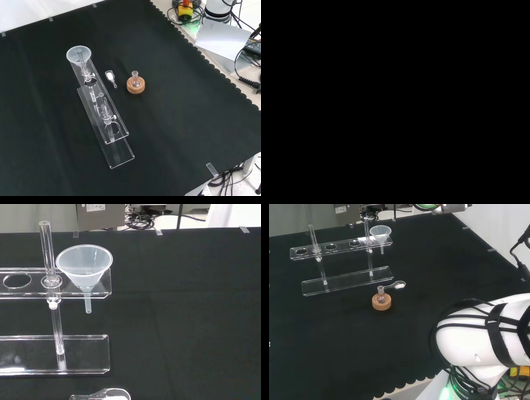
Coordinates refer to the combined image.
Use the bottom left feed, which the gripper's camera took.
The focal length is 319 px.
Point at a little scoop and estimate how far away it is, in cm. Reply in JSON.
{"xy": [103, 399], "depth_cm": 54.8}
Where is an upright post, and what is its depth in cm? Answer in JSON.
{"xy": [48, 253], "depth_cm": 49.3}
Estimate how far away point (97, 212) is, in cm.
178.5
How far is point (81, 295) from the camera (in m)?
0.50
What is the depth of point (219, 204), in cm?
143.9
